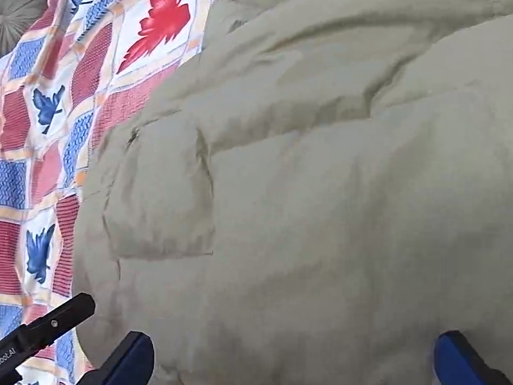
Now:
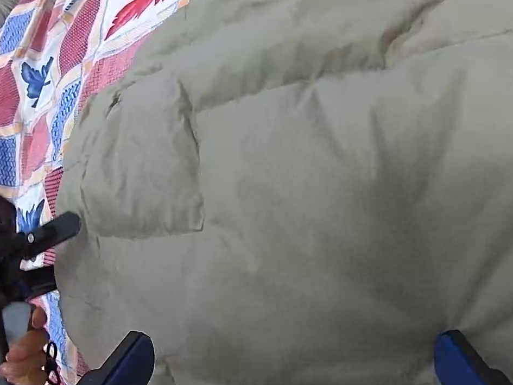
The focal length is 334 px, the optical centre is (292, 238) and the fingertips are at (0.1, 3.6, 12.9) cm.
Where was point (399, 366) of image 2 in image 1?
[391, 368]
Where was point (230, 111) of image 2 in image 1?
[240, 153]
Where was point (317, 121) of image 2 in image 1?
[313, 163]
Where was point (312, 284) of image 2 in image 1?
[309, 299]
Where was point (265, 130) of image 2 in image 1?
[269, 171]
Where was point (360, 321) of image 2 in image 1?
[350, 328]
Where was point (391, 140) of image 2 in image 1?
[374, 179]
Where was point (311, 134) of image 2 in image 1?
[308, 174]
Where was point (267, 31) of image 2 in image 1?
[272, 85]
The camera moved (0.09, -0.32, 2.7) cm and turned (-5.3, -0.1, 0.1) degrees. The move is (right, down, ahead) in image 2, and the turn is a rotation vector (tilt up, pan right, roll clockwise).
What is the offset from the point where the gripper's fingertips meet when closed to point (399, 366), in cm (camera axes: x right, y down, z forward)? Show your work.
Match in image 1: (391, 368)
Lens distortion: large, but it mostly cancels out here
Without the rotation = (391, 368) rotated by (5.3, 0.1, -0.1) degrees = (389, 333)
Parallax in y = 333 - 366 = -33 px
Pixels from centre = 333 - 238 = 95 px
Depth = (focal length * move down - pixels from centre * move ahead) / parallax = (334 * (-0.32) - 95 * 2.7) / (-33) = (-106.88 - 256.5) / (-33) = -363.38 / (-33) = 11.0 cm
Right of the camera ~ 3.9 cm
Down from the camera ~ 4.6 cm
From the fingertips = (right, down, depth) - fingertips = (3.9, 4.6, 11.0) - (0.1, 3.6, 12.9) = (3.8, 1.0, -1.9) cm
Between the fingers? maybe
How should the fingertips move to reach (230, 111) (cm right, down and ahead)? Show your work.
Match in image 1: (240, 153)
Lens distortion: too large to triangulate
Depth by eye ~ 13.7 cm
Right of the camera ~ -2.7 cm
Down from the camera ~ -5.6 cm
From the fingertips = (right, down, depth) - fingertips = (-2.7, -5.6, 13.7) - (0.1, 3.6, 12.9) = (-2.8, -9.2, 0.8) cm
Between the fingers? no
